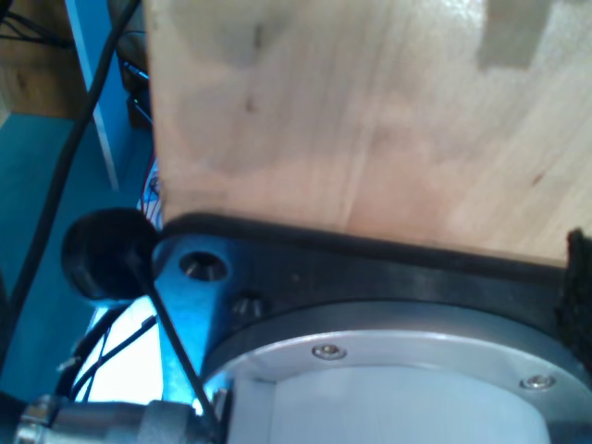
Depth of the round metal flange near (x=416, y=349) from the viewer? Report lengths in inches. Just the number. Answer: 5.4
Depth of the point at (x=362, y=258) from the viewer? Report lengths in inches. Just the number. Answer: 5.1
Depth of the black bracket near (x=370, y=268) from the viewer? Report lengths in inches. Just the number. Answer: 5.2
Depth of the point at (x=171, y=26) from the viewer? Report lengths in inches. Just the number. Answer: 3.9
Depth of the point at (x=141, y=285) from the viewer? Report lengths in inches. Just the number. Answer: 5.6
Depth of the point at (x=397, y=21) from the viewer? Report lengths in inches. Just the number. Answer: 3.7
